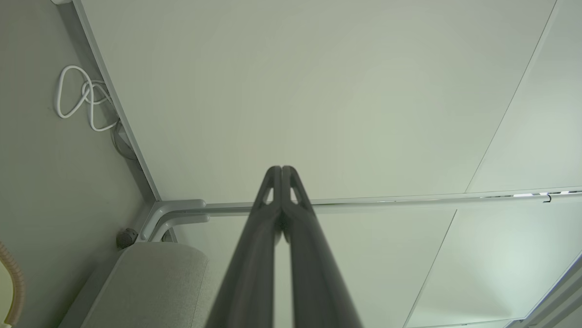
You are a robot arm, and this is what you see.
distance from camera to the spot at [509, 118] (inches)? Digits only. 28
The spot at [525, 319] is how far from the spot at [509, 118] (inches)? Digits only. 61
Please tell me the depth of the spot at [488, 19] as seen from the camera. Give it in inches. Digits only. 22
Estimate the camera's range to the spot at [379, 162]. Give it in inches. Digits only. 32
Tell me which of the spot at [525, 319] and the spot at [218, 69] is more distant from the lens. spot at [525, 319]
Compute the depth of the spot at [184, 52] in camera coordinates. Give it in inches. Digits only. 23
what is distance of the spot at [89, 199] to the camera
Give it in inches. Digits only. 25
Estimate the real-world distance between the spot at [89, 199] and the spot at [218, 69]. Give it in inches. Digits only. 20
